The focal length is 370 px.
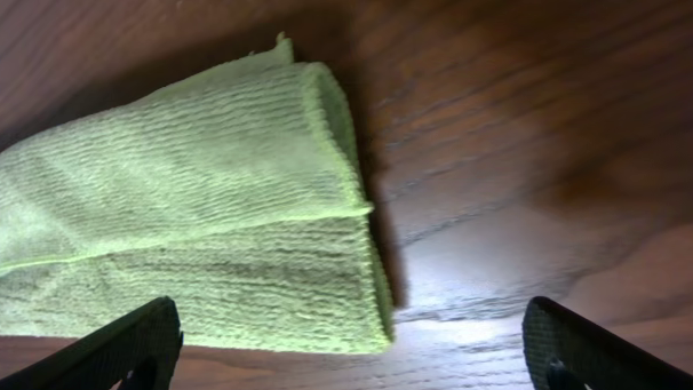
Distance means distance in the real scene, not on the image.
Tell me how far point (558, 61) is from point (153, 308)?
0.120 m

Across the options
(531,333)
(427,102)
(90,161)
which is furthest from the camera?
(90,161)

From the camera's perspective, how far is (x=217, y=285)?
0.160m

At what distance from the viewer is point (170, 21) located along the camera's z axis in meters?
0.142

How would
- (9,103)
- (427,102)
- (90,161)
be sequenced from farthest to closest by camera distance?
(9,103) → (90,161) → (427,102)

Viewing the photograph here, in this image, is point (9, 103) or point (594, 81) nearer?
point (594, 81)

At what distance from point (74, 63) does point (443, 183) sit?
0.566 ft

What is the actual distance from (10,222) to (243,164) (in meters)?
0.141

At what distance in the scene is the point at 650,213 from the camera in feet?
0.341

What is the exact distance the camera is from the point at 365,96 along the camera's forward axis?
0.404ft

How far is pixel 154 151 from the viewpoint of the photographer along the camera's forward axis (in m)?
0.128

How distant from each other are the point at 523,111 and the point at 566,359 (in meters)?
0.066

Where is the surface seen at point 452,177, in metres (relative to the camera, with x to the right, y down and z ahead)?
(0.035, -0.006, 0.121)

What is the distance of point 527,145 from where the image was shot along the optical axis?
0.110 meters

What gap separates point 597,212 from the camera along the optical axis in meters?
0.109

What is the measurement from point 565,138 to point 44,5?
8.58 inches

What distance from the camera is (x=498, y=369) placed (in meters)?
0.138

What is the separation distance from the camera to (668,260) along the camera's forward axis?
10.6 centimetres

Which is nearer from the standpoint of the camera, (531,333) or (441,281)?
(531,333)

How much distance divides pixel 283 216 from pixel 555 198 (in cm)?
8.8

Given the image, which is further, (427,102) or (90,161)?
(90,161)

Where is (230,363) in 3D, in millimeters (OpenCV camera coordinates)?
(-61, 88, 195)

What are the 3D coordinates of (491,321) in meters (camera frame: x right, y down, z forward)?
(0.052, 0.045, 0.133)
